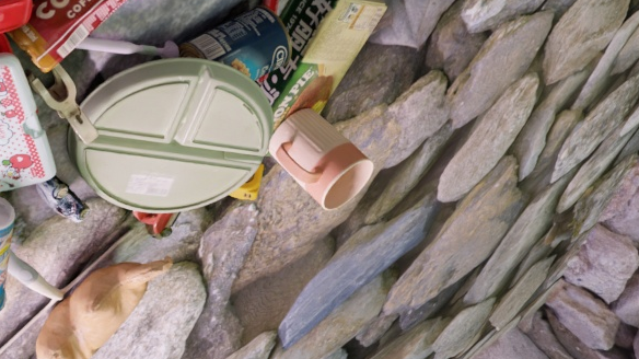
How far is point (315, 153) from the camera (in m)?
1.193
